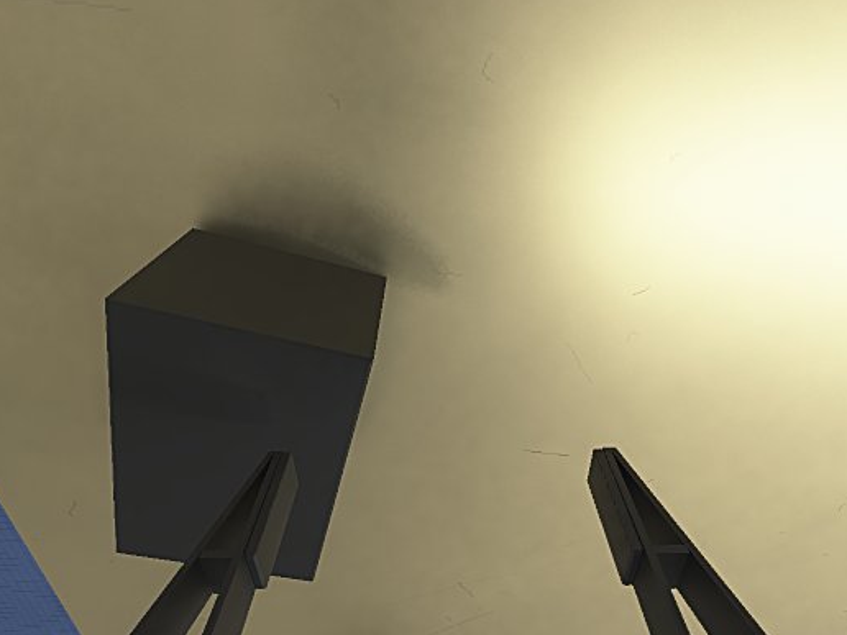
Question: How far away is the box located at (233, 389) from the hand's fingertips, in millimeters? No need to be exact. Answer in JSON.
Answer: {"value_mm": 57}

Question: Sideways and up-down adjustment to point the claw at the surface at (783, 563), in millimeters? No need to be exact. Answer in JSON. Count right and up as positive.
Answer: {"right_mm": 178, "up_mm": -147}

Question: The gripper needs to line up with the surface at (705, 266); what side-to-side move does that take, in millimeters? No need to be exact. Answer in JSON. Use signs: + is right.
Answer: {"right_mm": 92}

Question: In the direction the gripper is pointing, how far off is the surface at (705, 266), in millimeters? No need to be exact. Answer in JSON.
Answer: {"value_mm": 72}

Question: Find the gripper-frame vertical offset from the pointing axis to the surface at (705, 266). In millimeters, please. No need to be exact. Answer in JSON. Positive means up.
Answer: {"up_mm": 20}

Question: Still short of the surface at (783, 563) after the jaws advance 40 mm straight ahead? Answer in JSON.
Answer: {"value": true}

